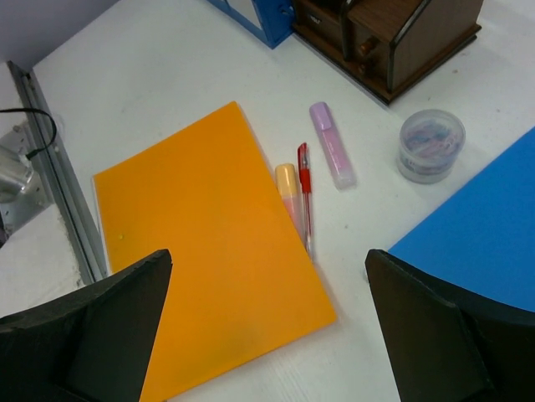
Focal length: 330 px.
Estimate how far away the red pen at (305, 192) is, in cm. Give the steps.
True size ≈ 13.7 cm
Edges: (302, 144), (310, 257)
Size in the image = sqrt((310 - 302)^2 + (257 - 144)^2) = 113 px
Distance = focal length * true size / size in the image = 330 * 13.7 / 113 = 40.0 cm
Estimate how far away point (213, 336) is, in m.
0.345
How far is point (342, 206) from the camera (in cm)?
36.9
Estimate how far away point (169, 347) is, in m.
0.352
